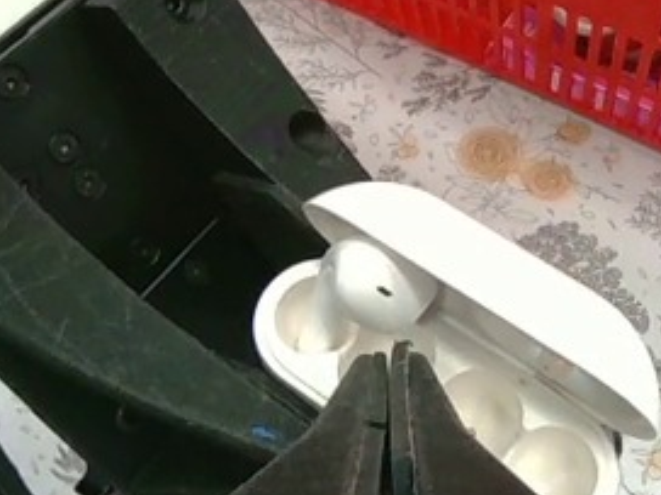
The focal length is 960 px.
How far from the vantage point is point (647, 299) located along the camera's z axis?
538 mm

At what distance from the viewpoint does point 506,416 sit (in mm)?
151

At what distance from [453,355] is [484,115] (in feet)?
1.558

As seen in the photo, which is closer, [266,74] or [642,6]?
[266,74]

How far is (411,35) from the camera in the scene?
25.09 inches

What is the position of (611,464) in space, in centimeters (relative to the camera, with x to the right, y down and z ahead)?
(4.4, 3.4, 14.7)

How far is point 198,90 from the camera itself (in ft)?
0.569

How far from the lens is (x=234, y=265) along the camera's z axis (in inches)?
7.97

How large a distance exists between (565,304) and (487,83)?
50.2 centimetres

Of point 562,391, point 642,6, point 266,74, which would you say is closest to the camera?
point 562,391

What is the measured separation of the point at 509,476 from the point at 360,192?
71 millimetres

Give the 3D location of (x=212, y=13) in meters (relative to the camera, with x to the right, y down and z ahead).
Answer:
(-0.021, -0.043, 0.177)

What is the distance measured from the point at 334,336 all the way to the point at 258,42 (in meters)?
0.058

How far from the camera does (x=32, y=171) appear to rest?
0.174 metres

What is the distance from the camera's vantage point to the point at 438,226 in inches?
5.84

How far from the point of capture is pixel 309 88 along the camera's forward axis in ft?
2.105

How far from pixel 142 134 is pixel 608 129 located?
1.511ft

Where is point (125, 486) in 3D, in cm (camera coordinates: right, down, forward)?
(-3.9, 4.6, 18.5)

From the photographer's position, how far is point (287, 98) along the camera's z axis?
0.181 m

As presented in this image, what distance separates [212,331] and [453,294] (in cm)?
6.7

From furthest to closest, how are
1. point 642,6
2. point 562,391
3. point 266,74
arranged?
point 642,6, point 266,74, point 562,391

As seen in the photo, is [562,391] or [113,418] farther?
[113,418]
